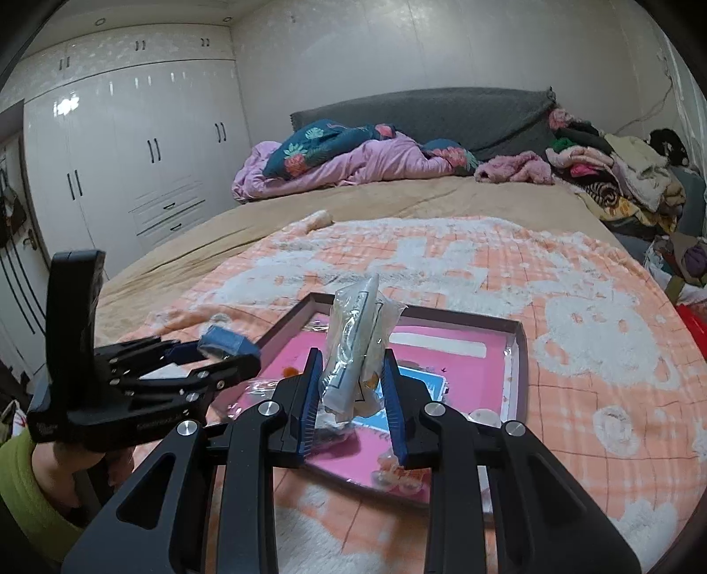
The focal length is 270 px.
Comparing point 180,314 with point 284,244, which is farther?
point 284,244

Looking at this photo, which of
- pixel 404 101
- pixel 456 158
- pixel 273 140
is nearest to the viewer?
pixel 456 158

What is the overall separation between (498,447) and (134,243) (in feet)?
8.036

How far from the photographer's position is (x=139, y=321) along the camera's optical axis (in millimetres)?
506

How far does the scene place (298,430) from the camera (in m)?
0.071

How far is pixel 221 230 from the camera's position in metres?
1.092

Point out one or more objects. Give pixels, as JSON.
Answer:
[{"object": "clear pouch", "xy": [360, 349]}]

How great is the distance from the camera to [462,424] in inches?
2.67

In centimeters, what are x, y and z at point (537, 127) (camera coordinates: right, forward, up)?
(125.9, 126.4, 110.2)

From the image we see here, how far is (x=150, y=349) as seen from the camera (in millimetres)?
168

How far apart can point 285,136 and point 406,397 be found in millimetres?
2849

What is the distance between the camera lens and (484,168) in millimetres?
1124

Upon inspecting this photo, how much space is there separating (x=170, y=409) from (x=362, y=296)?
0.378 feet

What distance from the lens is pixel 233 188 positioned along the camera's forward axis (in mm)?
1569

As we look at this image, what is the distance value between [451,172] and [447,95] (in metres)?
0.827

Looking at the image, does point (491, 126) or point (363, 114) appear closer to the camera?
point (491, 126)

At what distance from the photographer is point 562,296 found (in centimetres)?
34.8

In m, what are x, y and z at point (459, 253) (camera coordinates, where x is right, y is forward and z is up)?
(0.226, 0.532, 0.077)
